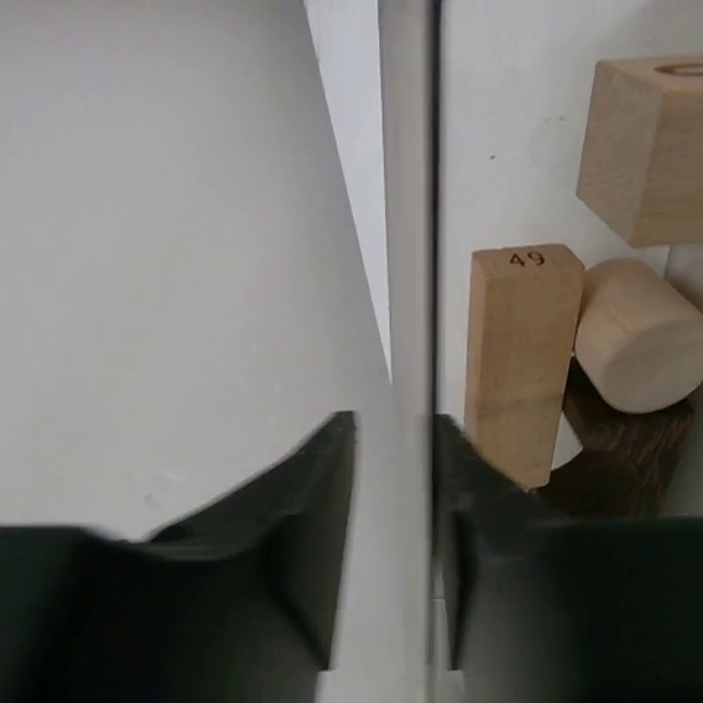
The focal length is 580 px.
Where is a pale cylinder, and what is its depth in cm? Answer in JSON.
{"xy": [649, 334], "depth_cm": 12.7}
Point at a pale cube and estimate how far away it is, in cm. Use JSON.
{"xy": [693, 147], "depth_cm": 10.6}
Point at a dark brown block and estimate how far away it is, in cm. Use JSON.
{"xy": [627, 457], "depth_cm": 15.2}
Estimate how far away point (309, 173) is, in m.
0.519
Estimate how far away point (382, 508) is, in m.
0.544
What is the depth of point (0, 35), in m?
0.436
